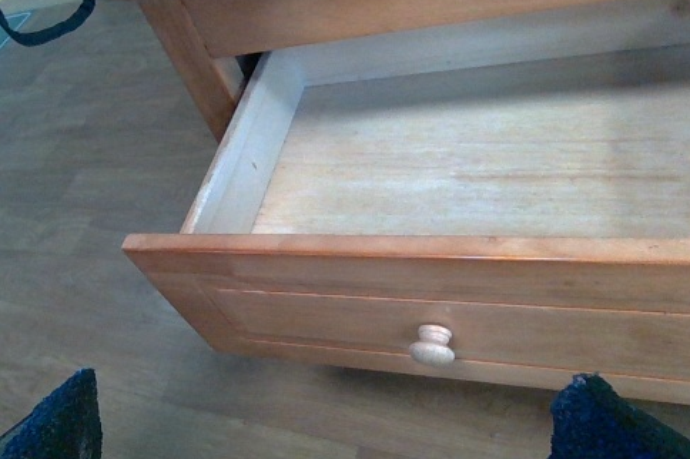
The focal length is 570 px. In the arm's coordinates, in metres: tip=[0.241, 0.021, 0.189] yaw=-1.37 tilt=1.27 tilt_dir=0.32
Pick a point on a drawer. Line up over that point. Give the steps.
Drawer: pixel (429, 257)
Going straight down, the gripper lands: below the picture
Offset right in the picture: about 0.022 m
Offset up in the picture: about 0.133 m
Picture right, in the arm's axes = (cos(yaw), sin(yaw)) = (cos(-1.37), sin(-1.37)) = (0.199, -0.980)
Picture up, in the arm's axes = (-sin(yaw), cos(yaw)) = (0.980, 0.199)
Move = offset right * picture right + offset up * picture up = 0.022 * (0.199, -0.980) + 0.133 * (0.980, 0.199) = (0.135, 0.005) m
Target = tip + move = (0.241, 0.021) + (0.135, 0.005) = (0.376, 0.026) m
Length of the move = sqrt(0.135^2 + 0.005^2) = 0.135 m
Lined up to begin with (within 0.02 m)? 0.135 >= 0.02, so no
